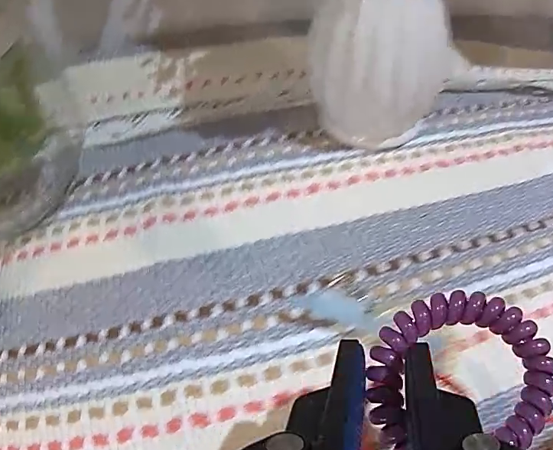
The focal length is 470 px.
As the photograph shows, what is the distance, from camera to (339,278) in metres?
0.244

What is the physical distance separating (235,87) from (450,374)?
257mm

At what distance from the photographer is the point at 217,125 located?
344mm

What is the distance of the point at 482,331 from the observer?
213mm

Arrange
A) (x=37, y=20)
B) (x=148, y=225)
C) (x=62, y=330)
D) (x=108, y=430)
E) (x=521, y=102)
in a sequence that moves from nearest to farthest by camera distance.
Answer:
1. (x=108, y=430)
2. (x=62, y=330)
3. (x=148, y=225)
4. (x=37, y=20)
5. (x=521, y=102)

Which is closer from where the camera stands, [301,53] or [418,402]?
[418,402]

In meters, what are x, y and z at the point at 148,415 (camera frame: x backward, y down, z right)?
(-0.201, 0.086, -0.063)

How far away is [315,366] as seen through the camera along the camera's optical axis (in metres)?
0.212

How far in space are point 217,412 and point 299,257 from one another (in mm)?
96

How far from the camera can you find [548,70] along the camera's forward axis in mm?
376

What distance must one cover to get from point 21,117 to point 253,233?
173mm

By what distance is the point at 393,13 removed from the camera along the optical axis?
0.783 ft

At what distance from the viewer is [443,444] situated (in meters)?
0.077

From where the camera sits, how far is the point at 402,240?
0.258m

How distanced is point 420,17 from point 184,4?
0.645 ft

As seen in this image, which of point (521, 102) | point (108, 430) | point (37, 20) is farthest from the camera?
point (521, 102)

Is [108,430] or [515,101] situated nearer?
[108,430]

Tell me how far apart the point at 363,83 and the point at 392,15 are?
4.4 cm

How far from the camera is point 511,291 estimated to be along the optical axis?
228 mm

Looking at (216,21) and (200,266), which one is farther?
(216,21)

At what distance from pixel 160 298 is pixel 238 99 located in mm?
173

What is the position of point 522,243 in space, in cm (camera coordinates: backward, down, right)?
(-25.0, 1.1, 14.4)

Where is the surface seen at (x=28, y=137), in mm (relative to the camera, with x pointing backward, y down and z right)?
(-282, -57, -170)
